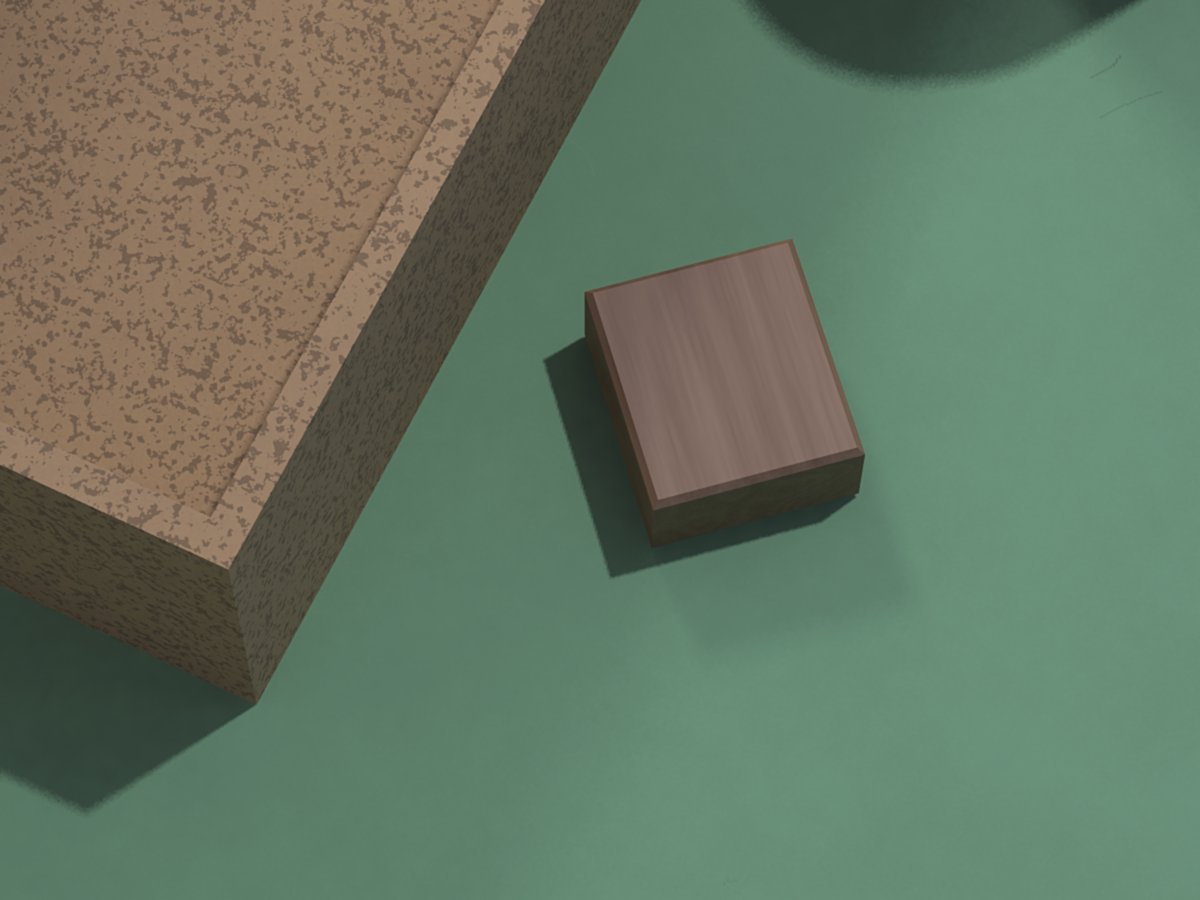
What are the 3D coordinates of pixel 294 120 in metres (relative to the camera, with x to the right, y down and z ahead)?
(-0.065, -0.070, 0.888)

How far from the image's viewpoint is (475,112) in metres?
0.808

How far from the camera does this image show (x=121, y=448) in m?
0.858

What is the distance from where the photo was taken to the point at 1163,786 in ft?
2.734

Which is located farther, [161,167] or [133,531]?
[161,167]

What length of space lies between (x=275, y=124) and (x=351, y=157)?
0.060ft

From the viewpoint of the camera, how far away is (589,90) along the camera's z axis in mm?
892

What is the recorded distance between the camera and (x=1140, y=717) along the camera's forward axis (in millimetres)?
839

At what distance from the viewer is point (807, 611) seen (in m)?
0.848

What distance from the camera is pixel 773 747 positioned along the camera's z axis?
2.743 feet

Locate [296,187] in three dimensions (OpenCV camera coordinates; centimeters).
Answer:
(-6.4, -5.6, 88.1)

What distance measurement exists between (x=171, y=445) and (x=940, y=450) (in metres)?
0.159

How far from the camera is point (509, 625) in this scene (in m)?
0.846

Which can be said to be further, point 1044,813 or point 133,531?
point 1044,813

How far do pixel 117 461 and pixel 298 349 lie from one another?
0.146ft

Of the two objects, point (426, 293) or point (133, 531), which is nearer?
point (133, 531)

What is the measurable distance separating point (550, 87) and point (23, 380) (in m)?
0.125
